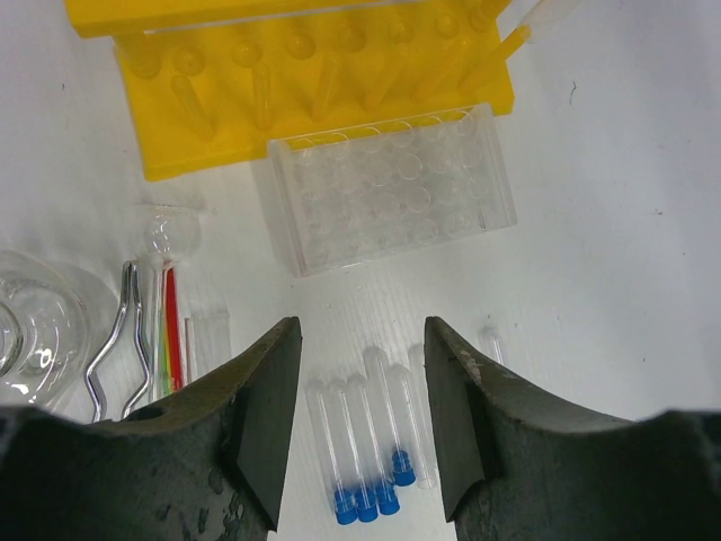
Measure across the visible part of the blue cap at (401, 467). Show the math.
Actual span ≈ 2.1 cm
Edges: (397, 450), (406, 485)
Apparent span = sqrt((406 - 397)^2 + (485 - 450)^2) = 36 px
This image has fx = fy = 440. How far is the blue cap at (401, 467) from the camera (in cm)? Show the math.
Distance = focal length * actual span / apparent span = 440 * 2.1 / 36 = 25.7 cm
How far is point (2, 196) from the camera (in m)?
0.233
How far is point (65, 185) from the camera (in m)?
0.239
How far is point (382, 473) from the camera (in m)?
0.272
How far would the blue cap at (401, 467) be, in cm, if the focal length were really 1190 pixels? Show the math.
Distance = focal length * actual span / apparent span = 1190 * 2.1 / 36 = 69.4 cm
